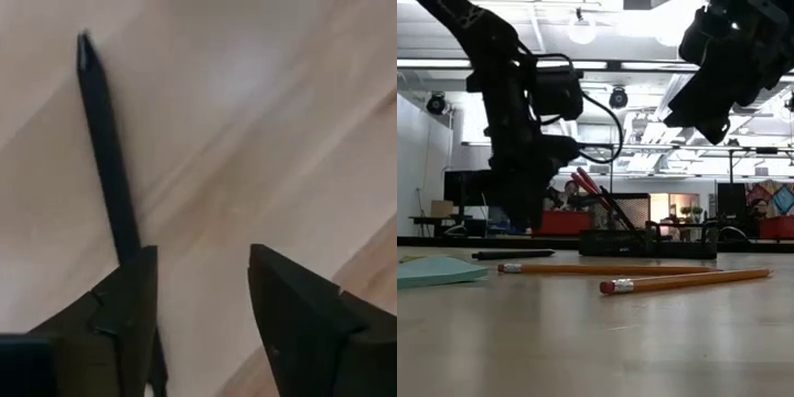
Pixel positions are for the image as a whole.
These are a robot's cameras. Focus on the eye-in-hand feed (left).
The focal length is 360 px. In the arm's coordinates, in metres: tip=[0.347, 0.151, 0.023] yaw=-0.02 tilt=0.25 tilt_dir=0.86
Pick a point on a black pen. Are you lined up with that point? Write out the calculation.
Black pen: pixel (106, 139)
Going straight down, the gripper lands at: (188, 235)
Offset right in the picture: about -0.031 m
Offset up in the picture: about 0.038 m
Picture right, in the arm's axes = (cos(yaw), sin(yaw)) = (cos(-0.02), sin(-0.02)) = (1.000, -0.020)
Picture up, in the arm's axes = (-sin(yaw), cos(yaw)) = (0.020, 1.000)
Move = offset right * picture right + offset up * picture up = -0.031 * (1.000, -0.020) + 0.038 * (0.020, 1.000) = (-0.030, 0.039) m
New position = tip + move = (0.347, 0.151) + (-0.030, 0.039) = (0.317, 0.190) m
Distance to move = sqrt((-0.030)^2 + 0.039^2) = 0.049 m
Lined up (within 0.02 m)? 0.049 >= 0.02, so no
